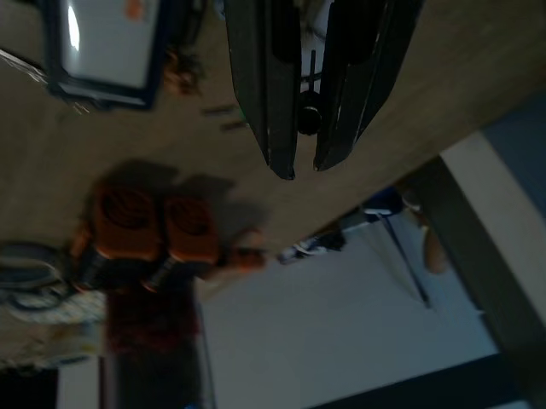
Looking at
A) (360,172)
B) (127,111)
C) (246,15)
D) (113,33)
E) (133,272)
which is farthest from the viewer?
(360,172)

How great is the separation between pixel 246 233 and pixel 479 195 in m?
0.353

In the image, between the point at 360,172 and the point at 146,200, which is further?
the point at 360,172

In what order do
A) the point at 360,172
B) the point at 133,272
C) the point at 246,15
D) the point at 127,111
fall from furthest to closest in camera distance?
the point at 360,172, the point at 133,272, the point at 127,111, the point at 246,15

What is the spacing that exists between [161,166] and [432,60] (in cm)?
28.4

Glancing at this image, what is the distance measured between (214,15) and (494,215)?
447 mm

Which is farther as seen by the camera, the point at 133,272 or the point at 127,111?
the point at 133,272

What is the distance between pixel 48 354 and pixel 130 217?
474 mm

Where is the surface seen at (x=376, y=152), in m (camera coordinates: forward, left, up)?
(0.430, -0.133, 0.075)

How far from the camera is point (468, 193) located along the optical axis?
516mm

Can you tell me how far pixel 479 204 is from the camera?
0.496 m

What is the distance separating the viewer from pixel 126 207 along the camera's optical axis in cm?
35.4

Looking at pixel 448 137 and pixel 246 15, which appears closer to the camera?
pixel 246 15

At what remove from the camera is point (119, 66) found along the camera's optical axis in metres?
0.224

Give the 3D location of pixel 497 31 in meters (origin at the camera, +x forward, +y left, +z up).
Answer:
(0.299, -0.202, 0.161)

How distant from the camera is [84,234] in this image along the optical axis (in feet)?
1.229

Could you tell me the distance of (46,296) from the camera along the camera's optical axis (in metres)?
0.504

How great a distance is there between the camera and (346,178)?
47.0 cm

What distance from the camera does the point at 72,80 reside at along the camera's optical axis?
0.226 metres

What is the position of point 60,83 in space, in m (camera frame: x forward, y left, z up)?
(0.227, 0.144, 0.087)

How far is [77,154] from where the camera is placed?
307 millimetres

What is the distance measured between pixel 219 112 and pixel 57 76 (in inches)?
4.94

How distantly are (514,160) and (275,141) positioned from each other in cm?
43.6
